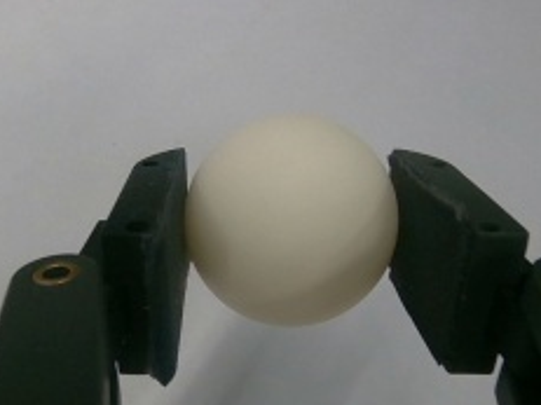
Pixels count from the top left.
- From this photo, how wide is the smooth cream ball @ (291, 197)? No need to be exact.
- around 4 centimeters
